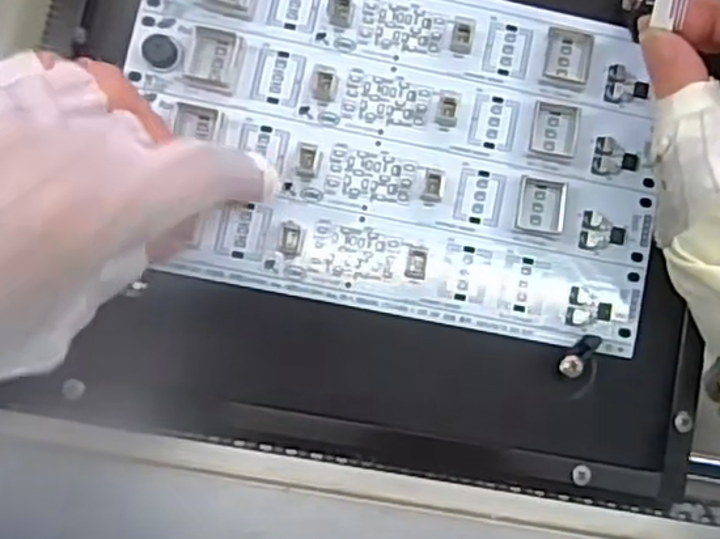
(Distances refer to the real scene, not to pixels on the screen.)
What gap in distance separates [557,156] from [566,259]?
0.041 meters

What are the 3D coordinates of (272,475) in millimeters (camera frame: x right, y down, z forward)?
(-28, 72, 306)

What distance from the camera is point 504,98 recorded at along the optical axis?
319 mm

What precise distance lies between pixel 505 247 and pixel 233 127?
113mm

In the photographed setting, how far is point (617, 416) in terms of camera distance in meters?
0.308

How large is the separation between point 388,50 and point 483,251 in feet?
0.286

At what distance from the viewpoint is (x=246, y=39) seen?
12.87 inches

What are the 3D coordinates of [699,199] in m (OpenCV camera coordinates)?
(0.110, -0.022, 0.254)

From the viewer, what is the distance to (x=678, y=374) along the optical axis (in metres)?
0.300

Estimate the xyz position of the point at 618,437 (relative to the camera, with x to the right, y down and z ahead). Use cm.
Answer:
(9.7, 6.3, 30.5)

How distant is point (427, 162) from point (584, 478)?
5.14 inches

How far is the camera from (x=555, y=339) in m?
0.311

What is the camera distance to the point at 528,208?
31.6 centimetres

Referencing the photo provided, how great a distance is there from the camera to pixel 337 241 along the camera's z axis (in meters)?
0.319

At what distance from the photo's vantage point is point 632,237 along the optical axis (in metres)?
0.312

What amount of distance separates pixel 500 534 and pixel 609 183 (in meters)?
0.137

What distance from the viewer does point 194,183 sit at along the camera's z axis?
0.260m

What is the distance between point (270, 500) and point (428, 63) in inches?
6.76
